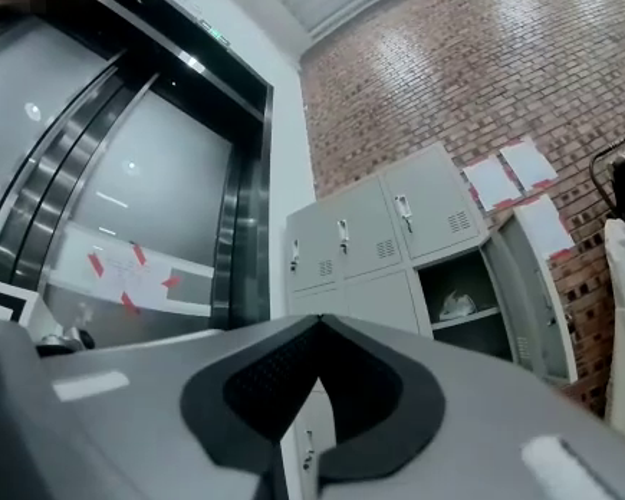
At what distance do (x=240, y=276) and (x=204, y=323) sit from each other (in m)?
0.283

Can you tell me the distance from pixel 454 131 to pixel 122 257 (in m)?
1.863

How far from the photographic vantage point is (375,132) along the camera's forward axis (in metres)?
1.470

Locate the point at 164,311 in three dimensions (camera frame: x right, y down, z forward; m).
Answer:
(-0.613, 0.273, 0.819)

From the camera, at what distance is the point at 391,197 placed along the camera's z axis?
0.852 m

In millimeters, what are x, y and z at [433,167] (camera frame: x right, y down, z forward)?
(487, -318, 754)

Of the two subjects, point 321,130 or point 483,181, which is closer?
point 483,181

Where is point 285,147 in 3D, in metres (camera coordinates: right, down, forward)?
(-0.225, -0.815, 1.595)

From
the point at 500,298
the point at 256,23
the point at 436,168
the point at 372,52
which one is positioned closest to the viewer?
the point at 500,298

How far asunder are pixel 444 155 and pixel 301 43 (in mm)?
3623

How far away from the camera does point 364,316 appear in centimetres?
81.9

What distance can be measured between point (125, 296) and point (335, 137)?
1.842 meters

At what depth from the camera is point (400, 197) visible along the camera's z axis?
827 mm

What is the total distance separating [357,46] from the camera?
1.875 meters

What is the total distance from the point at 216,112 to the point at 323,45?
8.402 ft

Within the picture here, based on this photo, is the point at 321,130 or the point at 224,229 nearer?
the point at 224,229

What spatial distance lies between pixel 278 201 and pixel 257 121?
25.83 inches

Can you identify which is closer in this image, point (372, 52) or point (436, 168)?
point (436, 168)

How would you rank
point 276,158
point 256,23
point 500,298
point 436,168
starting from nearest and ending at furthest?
point 500,298
point 436,168
point 276,158
point 256,23

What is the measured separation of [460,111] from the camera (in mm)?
1049

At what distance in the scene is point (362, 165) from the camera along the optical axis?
148.8cm

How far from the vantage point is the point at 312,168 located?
1.835m

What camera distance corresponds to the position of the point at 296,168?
5.333ft
